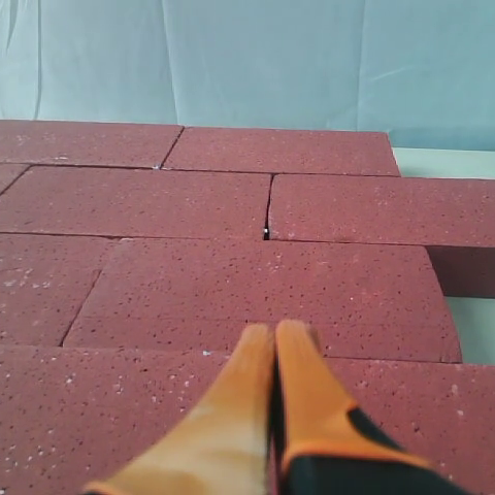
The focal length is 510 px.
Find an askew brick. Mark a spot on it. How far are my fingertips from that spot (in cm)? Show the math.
Where the fingertips would meet: at (277, 361), depth ≈ 12.0 cm
Askew brick: at (179, 294), depth ≈ 34.1 cm
Ahead = object depth − fingertip depth = 34.1 − 12.0 = 22.1 cm
Right of the fingertips ≈ -6.6 cm
Down from the fingertips ≈ 1.4 cm
Distance = √(ahead² + right² + down²) = √(22.1² + (-6.6)² + 1.4²) = 23.1 cm
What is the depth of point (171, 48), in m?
0.661
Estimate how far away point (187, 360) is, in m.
0.289
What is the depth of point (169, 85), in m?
0.687
